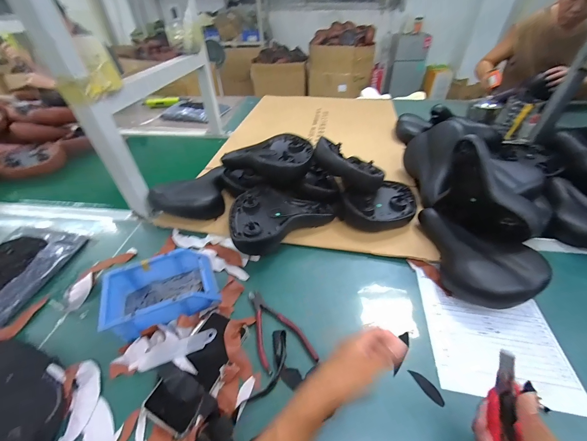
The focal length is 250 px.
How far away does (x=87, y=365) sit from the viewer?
1.327 ft

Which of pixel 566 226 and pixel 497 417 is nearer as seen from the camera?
pixel 497 417

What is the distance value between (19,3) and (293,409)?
0.688 metres

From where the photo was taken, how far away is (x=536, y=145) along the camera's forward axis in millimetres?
833

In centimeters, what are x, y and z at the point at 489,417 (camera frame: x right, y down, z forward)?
(21.9, 22.0, 28.0)

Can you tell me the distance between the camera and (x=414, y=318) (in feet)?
1.522

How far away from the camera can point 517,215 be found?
0.461 metres

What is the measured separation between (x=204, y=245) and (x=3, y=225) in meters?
0.603

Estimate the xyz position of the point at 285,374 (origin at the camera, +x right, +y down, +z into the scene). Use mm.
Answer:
(-13, 244, 397)

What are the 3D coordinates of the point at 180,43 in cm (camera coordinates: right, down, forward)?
(-35.7, -56.0, 79.4)

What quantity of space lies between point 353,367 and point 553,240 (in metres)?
0.644

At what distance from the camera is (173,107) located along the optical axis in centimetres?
125.3

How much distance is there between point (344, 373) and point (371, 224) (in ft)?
1.297

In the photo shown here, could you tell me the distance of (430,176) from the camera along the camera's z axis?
0.679 metres

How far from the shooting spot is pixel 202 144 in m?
1.097

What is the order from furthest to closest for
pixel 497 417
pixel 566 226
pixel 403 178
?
pixel 403 178 > pixel 566 226 > pixel 497 417

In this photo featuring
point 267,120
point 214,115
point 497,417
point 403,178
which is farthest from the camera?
point 267,120

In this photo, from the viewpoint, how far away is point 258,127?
1124 millimetres

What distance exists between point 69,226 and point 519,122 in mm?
1490

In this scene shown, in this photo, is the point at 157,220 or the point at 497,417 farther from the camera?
the point at 157,220

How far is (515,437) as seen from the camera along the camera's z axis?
26.4cm

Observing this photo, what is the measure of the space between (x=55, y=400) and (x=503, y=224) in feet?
2.670

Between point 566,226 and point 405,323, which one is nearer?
point 405,323
